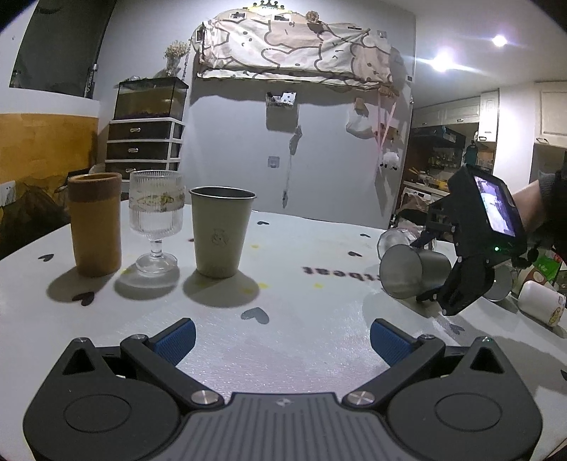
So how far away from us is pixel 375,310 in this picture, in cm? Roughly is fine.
roughly 31 cm
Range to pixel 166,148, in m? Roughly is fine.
roughly 0.98 m
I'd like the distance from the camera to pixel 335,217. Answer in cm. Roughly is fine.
roughly 133 cm
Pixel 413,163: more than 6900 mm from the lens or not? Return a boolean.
false
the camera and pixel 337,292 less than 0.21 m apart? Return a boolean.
false
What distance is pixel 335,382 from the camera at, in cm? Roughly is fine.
roughly 19 cm
